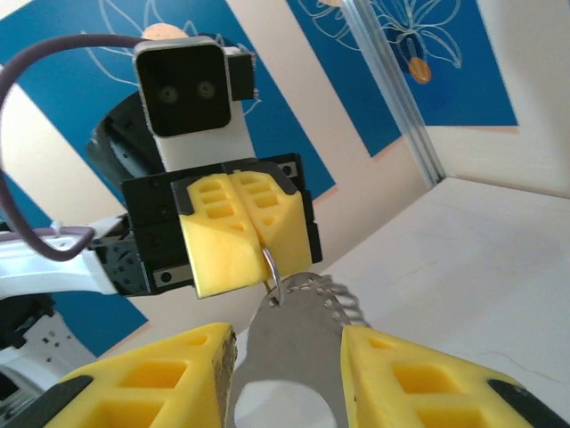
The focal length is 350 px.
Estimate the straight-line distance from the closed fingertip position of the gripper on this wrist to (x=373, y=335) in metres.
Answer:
0.024

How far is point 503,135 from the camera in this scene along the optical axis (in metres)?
0.635

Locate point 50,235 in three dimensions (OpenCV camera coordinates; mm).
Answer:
(-224, 21, 334)

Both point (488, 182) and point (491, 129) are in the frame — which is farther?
point (488, 182)

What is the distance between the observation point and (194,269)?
0.134 m

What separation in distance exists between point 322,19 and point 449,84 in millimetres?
297

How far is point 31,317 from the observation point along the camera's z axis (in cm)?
40.6

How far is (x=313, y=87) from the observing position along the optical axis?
0.771 m

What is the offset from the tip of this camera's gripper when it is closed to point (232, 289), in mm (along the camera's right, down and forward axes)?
(-20, -6, 35)

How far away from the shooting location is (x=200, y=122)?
7.11 inches

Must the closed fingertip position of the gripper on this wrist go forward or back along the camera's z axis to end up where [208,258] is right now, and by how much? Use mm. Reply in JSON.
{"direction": "forward", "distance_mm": 36}

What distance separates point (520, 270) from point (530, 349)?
136 millimetres

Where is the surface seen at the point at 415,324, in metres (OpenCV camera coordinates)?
(0.205, 0.171, 0.541)

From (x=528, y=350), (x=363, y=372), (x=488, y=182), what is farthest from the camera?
(x=488, y=182)

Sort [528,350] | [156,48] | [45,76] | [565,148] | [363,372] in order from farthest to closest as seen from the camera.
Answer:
[45,76] > [565,148] > [528,350] > [156,48] > [363,372]

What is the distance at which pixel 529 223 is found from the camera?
58.0cm

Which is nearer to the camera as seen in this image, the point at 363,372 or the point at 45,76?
the point at 363,372

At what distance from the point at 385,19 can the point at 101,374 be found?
0.819 meters

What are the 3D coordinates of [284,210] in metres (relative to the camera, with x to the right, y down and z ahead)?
(0.001, -0.001, 0.138)

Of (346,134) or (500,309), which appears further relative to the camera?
(346,134)

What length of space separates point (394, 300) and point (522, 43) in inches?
17.25

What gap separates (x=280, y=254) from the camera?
126mm

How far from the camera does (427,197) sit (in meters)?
0.821

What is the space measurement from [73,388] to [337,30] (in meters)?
0.833

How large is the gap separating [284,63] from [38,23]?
45.4cm

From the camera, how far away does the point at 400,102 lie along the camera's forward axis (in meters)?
0.809

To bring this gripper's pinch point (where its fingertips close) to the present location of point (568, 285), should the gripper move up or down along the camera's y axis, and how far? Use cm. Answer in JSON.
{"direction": "down", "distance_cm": 6.1}
